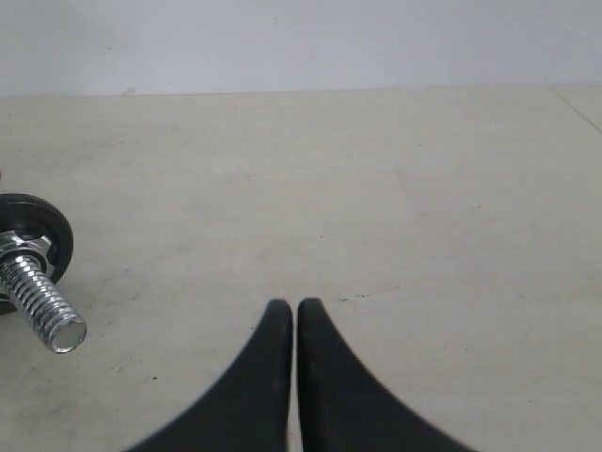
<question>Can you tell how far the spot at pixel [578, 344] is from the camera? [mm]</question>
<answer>315 millimeters.</answer>
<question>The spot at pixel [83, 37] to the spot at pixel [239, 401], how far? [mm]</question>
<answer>665 millimeters.</answer>
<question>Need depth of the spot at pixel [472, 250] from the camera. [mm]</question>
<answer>392 millimeters.</answer>
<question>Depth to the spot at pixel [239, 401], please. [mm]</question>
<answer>70 millimeters.</answer>
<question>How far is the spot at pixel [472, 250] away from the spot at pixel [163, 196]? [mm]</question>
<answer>295 millimeters.</answer>
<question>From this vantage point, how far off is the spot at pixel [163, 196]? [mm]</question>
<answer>465 millimeters.</answer>
